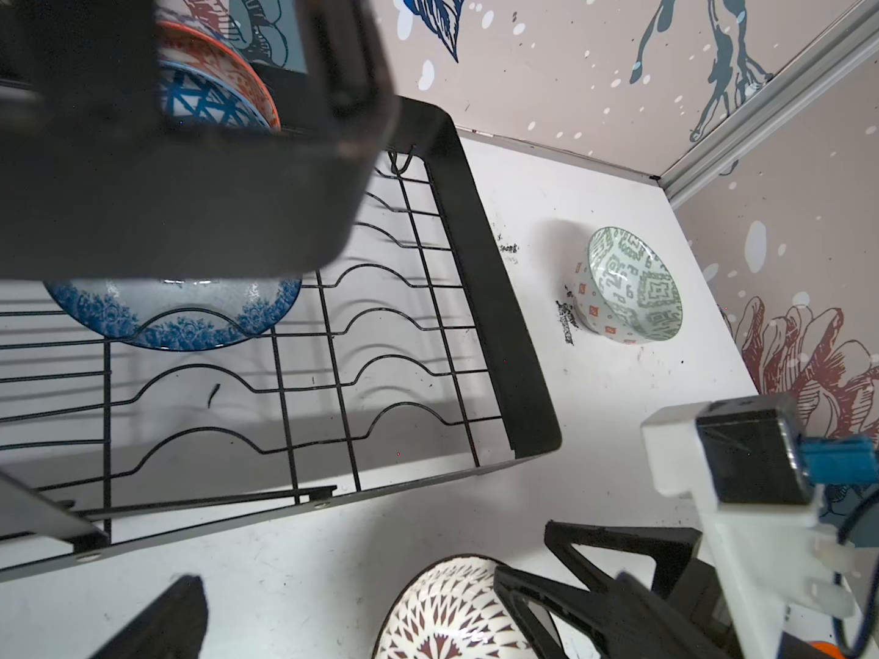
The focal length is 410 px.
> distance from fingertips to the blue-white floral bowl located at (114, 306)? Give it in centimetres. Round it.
22 centimeters.
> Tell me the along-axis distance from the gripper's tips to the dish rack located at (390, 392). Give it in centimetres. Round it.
20 centimeters.
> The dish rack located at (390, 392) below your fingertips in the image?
No.
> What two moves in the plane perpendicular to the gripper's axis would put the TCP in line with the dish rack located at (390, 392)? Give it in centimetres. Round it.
Left 1 centimeter, down 7 centimeters.
